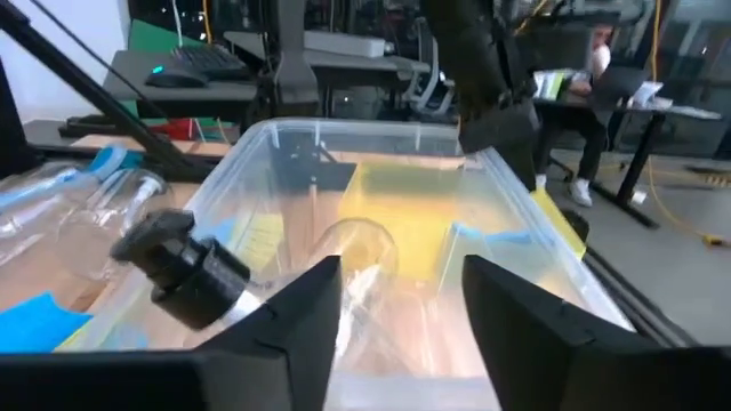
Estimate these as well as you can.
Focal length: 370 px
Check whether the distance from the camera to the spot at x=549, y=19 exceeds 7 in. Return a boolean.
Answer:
True
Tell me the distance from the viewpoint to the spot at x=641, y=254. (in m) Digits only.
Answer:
2.196
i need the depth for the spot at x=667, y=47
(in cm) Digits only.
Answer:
358.3
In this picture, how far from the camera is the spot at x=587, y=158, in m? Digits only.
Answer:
2.798
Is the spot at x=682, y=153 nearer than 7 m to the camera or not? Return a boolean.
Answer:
True
